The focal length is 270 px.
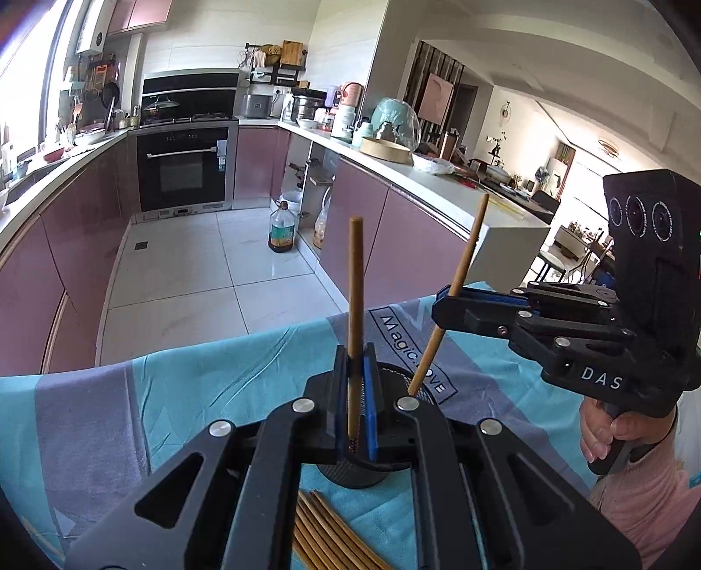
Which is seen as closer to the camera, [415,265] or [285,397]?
[285,397]

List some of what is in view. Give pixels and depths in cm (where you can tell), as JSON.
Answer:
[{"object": "blue-grey cloth", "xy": [175, 395], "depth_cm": 23.3}, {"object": "black mesh holder", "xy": [351, 476]}]

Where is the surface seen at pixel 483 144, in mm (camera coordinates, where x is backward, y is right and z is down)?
(-3747, 2200, -2339)

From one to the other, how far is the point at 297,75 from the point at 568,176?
17.381 feet

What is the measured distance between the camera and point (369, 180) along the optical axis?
1.03 meters

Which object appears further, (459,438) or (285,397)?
(285,397)

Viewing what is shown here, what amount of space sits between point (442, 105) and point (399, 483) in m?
3.97

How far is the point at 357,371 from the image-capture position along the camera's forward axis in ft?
0.38

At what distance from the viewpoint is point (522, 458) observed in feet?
0.16

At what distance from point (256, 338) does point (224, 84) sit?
243.1 cm

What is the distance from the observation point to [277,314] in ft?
4.45

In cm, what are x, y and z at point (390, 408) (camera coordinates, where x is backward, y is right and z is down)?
(-8.1, 1.2, 4.1)

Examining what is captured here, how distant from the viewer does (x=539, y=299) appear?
14.3cm

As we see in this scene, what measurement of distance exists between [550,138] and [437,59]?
3578mm

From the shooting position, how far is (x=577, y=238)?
3.34 metres

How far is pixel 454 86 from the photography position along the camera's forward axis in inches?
116.32

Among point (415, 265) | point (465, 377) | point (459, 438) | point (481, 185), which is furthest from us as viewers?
point (481, 185)

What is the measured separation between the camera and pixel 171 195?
172.8 centimetres
